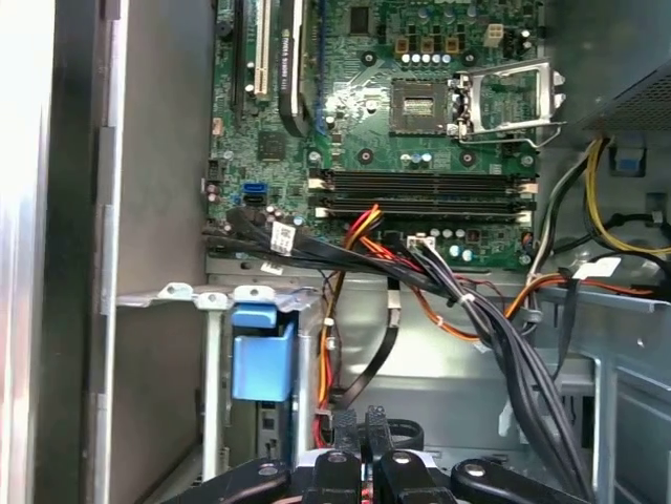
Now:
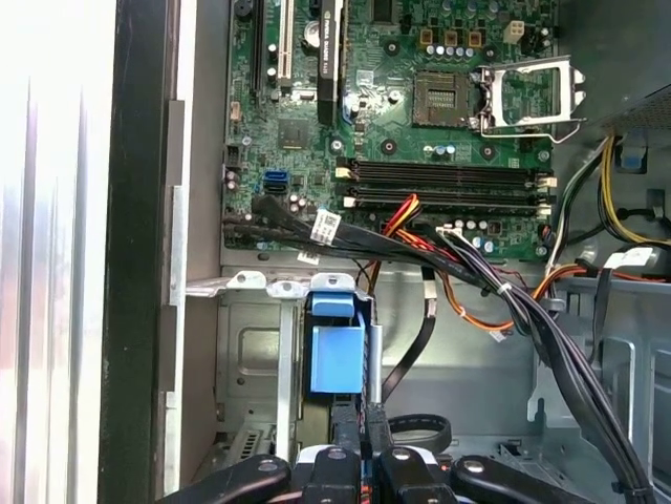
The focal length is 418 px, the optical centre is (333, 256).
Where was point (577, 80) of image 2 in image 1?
[556, 82]
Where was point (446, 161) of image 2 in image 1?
[423, 169]
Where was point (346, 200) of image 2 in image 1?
[318, 210]
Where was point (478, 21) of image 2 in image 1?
[457, 26]
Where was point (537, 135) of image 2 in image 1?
[517, 140]
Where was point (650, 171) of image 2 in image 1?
[649, 174]
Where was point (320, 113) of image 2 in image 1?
[286, 127]
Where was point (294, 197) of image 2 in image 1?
[270, 208]
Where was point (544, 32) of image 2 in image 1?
[525, 33]
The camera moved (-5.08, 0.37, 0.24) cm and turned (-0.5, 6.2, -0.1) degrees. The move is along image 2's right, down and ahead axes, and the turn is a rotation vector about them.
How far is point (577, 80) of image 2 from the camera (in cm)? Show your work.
In image 1: (556, 82)
Lens distortion: small
With the camera's turn undone = (556, 82) rotated by (0.5, -6.2, 0.1) degrees = (502, 87)
Shift in x = 502 − 577 = -75 px
Pixels from centre = 502 − 333 = 169 px
Depth = (focal length × move right − pixels from centre × move ahead) / shift = (418 × (-5.08) − 169 × 0.24) / (-75) = (-2123.44 − 40.56) / (-75) = -2164 / (-75) = 28.9 cm
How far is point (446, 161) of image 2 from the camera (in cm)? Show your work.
In image 1: (423, 169)
Lens distortion: small
With the camera's turn undone = (423, 169) rotated by (0.5, -6.2, 0.1) degrees = (377, 167)
Shift in x = 377 − 446 = -69 px
Pixels from centre = 377 − 333 = 44 px
Depth = (focal length × move right − pixels from centre × move ahead) / shift = (418 × (-5.08) − 44 × 0.24) / (-69) = (-2123.44 − 10.56) / (-69) = -2134 / (-69) = 30.9 cm
